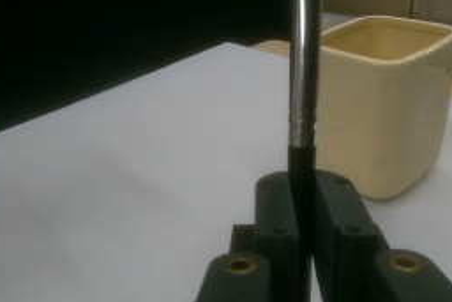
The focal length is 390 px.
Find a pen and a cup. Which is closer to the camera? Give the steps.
Pen: at (302, 73), depth ≈ 7.8 cm
Cup: at (392, 99), depth ≈ 23.3 cm
Compare the depths: 7.8 < 23.3
Closer to the camera: pen
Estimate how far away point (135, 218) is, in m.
0.304
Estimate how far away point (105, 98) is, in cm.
50.2
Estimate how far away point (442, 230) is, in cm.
25.8
